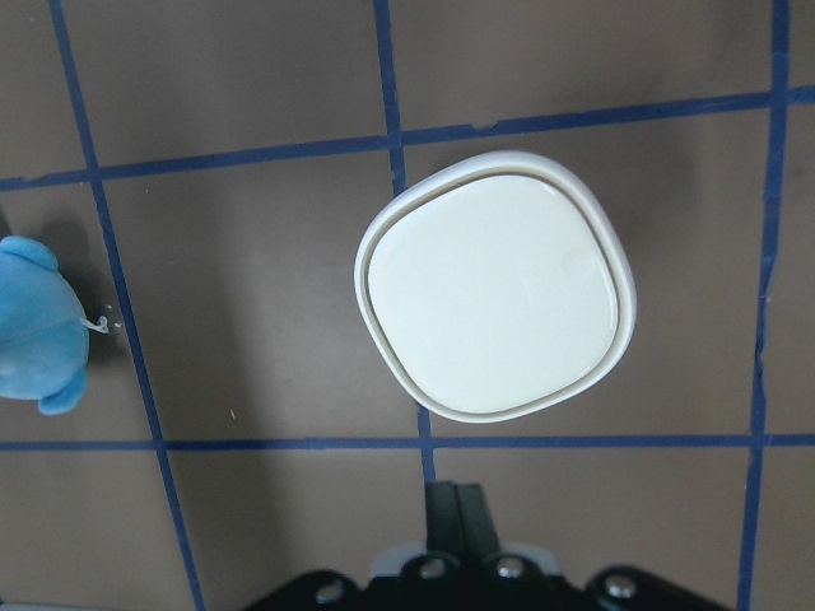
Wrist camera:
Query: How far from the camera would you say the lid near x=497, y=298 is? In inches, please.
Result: 11.3in.
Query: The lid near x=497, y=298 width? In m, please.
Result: 0.129m.
